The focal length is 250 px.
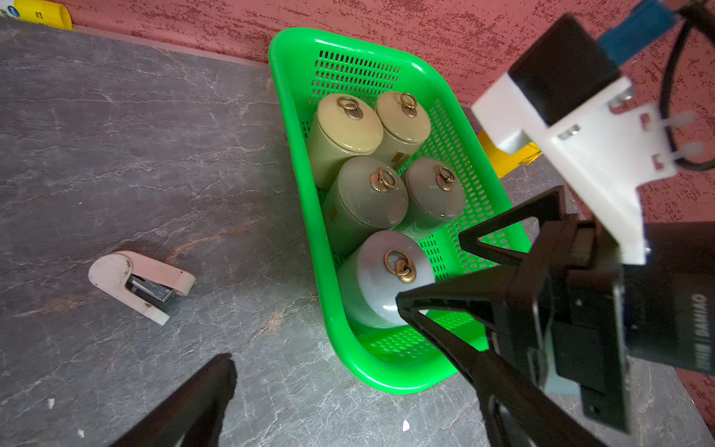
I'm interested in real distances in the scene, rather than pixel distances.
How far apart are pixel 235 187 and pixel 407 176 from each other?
203 millimetres

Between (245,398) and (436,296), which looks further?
(245,398)

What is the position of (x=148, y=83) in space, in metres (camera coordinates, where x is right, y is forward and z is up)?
(-0.254, 0.308, 0.159)

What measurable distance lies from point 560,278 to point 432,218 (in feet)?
0.62

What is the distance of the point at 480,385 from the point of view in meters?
0.09

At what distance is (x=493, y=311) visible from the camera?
0.324 ft

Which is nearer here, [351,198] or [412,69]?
[351,198]

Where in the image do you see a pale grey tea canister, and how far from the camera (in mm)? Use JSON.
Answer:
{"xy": [381, 279], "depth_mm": 211}

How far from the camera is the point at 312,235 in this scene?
202mm

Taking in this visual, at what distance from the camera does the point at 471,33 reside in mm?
473

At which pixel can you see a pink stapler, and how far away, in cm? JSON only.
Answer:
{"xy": [139, 282], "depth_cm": 20.8}

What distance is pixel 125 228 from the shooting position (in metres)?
0.24

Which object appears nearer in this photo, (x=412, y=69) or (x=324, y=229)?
(x=324, y=229)

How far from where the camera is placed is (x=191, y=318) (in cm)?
23.0

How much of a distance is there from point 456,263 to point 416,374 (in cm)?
21.4

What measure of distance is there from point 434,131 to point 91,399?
1.522 feet

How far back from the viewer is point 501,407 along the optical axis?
0.08 meters

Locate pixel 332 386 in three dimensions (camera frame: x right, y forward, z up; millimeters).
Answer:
(-22, 251, -154)

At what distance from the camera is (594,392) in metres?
0.10
